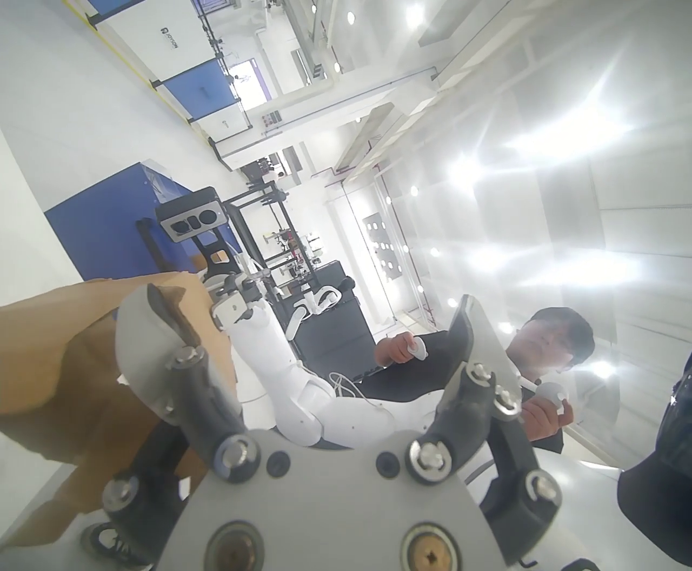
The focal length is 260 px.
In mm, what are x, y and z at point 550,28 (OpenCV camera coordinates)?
(3312, -3963, 3476)

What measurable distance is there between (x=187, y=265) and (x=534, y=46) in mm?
6129

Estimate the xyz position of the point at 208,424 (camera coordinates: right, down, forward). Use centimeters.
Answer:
(-3.4, 3.7, 6.8)

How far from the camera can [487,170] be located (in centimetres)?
531.7

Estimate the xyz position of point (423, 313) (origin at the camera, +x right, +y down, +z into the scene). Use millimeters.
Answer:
(2783, 898, 8202)

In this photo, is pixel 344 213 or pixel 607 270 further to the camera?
pixel 344 213

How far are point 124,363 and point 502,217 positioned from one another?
6.61 m

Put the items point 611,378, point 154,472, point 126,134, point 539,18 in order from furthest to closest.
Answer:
point 611,378 → point 539,18 → point 126,134 → point 154,472

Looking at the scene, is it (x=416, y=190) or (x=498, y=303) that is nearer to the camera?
(x=498, y=303)

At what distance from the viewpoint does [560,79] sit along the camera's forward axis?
12.082 ft

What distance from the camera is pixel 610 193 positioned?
12.137ft

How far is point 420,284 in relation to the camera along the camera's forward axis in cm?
826.3

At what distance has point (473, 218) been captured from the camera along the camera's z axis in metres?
5.95

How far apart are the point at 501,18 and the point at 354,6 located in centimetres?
262.7

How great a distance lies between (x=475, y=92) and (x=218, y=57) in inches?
188.13

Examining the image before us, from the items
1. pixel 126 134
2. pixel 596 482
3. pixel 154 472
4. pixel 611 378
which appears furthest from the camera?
pixel 611 378

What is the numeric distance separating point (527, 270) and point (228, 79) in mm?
6703

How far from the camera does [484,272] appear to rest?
6208mm

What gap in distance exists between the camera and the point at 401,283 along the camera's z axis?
322.29 inches

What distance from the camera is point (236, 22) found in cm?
439.0

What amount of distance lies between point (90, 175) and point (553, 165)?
6205mm

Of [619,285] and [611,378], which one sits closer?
[619,285]

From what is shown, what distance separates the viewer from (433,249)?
736.7 centimetres
